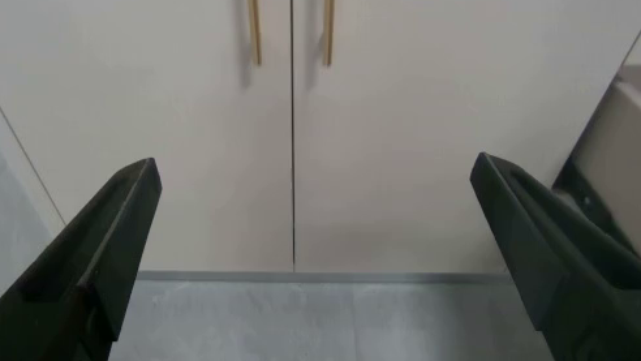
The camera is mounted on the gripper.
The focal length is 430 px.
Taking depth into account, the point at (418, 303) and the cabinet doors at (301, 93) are 56 cm apart.
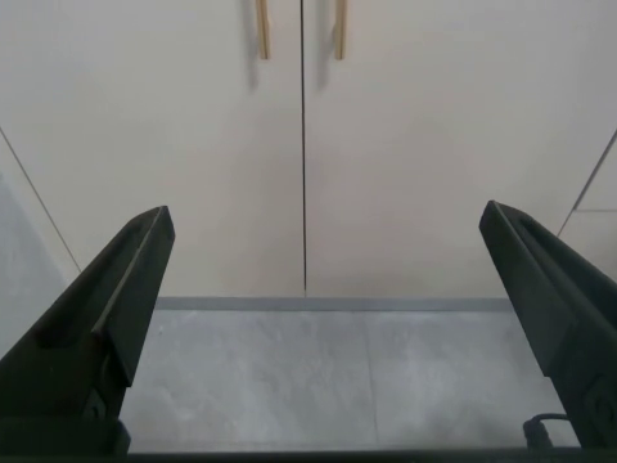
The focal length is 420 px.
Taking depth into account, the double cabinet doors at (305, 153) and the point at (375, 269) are 27 cm apart.
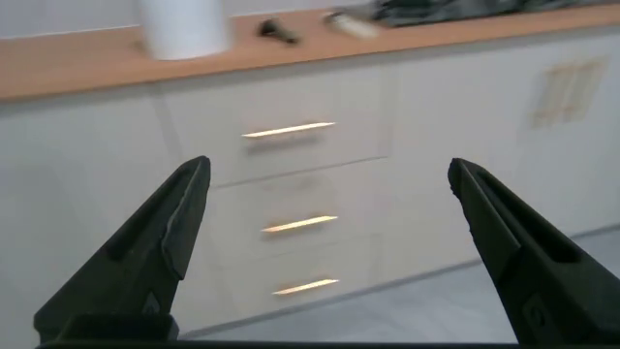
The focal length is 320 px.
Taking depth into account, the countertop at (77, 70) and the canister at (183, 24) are 18 cm apart.
